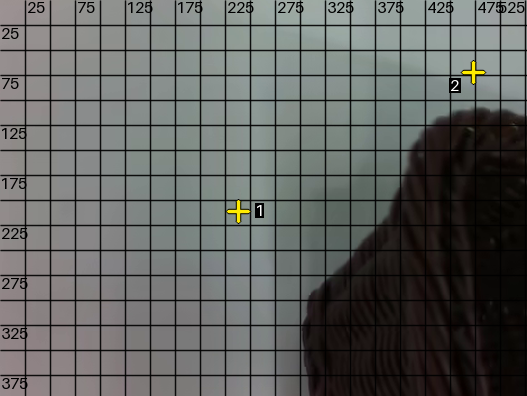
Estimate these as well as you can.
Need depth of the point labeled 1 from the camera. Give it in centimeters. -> 29.3
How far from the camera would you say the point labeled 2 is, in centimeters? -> 36.5
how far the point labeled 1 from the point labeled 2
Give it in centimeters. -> 16.1
